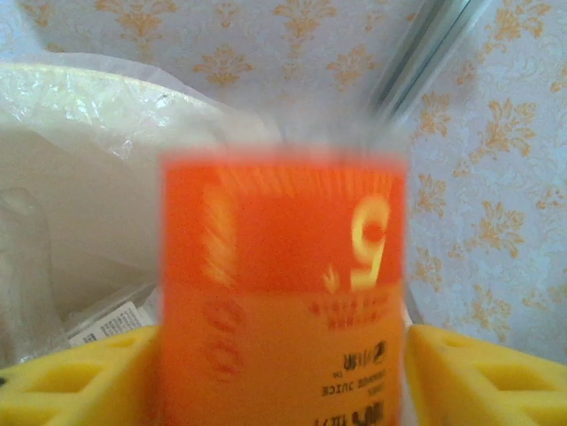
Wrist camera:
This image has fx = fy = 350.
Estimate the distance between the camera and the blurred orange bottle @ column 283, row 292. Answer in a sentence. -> In camera coordinates, the blurred orange bottle @ column 283, row 292 has a depth of 0.062 m.
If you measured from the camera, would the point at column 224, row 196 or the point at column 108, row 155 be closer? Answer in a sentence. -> In this photo, of the point at column 224, row 196 and the point at column 108, row 155, the one closer to the camera is the point at column 224, row 196.
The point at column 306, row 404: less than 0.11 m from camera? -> Yes.
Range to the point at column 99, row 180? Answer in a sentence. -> The distance from the camera to the point at column 99, row 180 is 0.172 m.
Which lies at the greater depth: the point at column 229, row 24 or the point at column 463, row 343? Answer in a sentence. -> Looking at the point at column 229, row 24 and the point at column 463, row 343, the one further back is the point at column 229, row 24.
